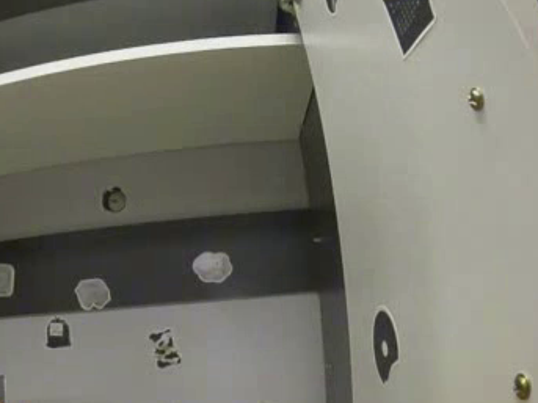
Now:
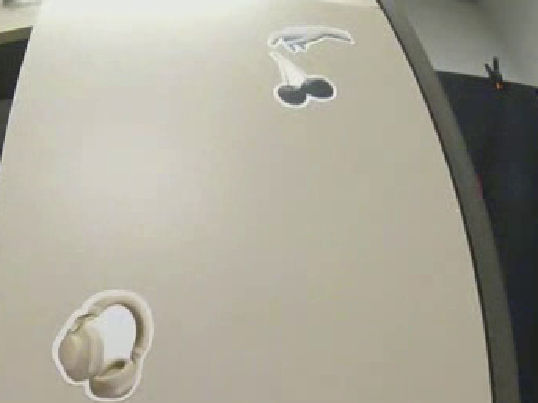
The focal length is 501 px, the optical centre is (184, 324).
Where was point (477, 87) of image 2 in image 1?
out of view
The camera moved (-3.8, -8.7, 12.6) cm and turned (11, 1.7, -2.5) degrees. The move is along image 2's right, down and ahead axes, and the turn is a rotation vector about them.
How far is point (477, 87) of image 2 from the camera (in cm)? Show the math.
In image 1: out of view, so can't triangulate
Depth ≈ 79.5 cm
